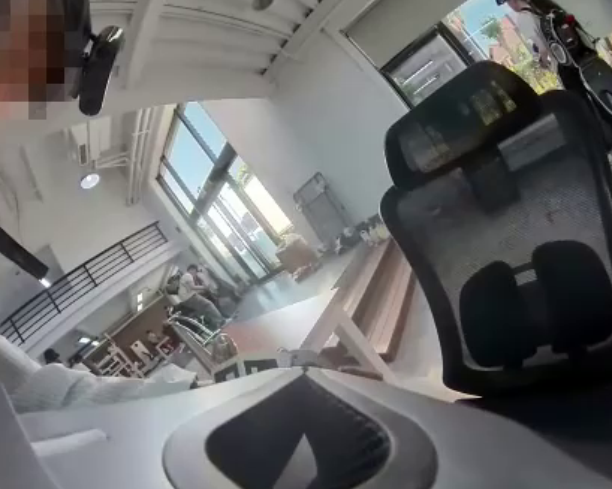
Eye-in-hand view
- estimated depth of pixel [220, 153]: 4.24 m
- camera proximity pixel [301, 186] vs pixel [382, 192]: pixel [382, 192]
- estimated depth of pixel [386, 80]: 2.36 m
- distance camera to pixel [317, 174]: 3.18 m
